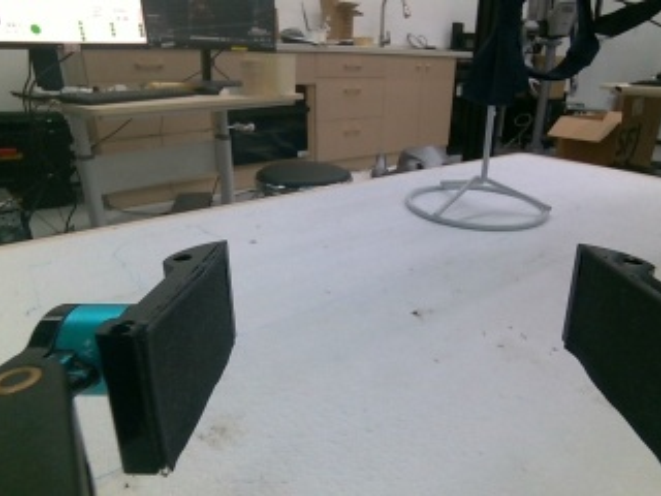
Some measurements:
### Which is closer to the camera if you compare pixel 414,325 and pixel 502,211?
Pixel 414,325.

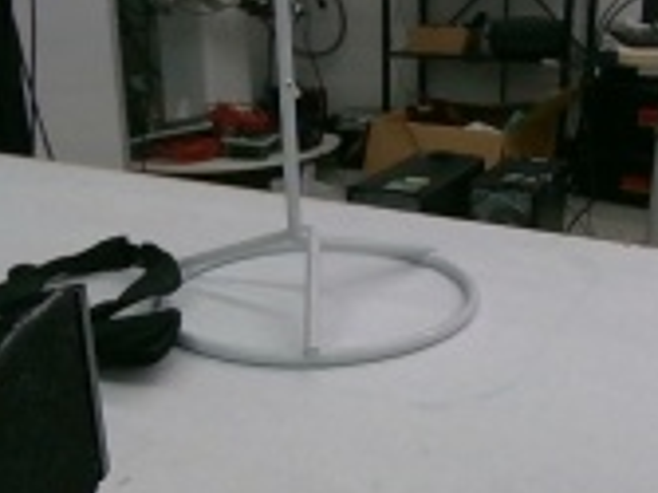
### Which is closer to the camera if you compare pixel 557,211 and pixel 76,143?
Pixel 557,211.

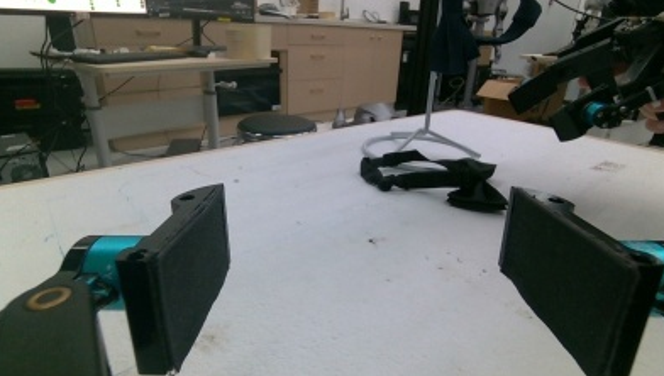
### Which is closer to the camera if you compare pixel 607,226 and pixel 348,307?
Pixel 348,307.

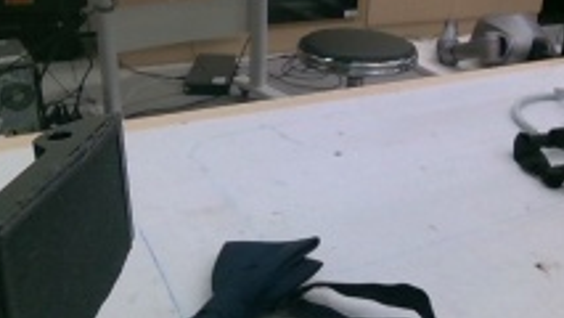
### Which is closer to the camera if you compare pixel 504,11 and pixel 443,54?
Pixel 443,54.

